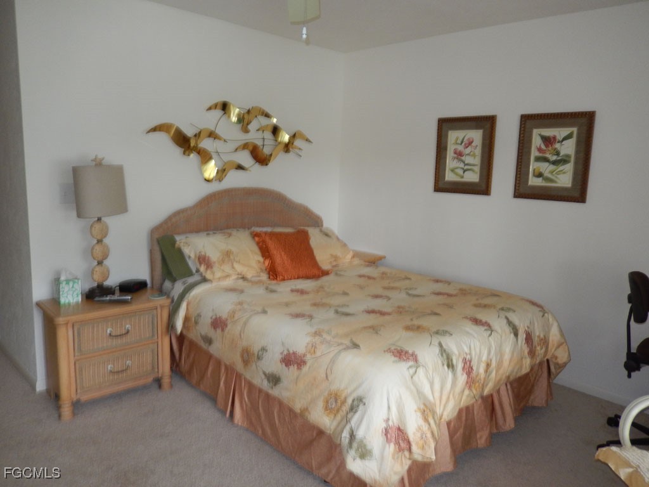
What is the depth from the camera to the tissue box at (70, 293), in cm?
274.5
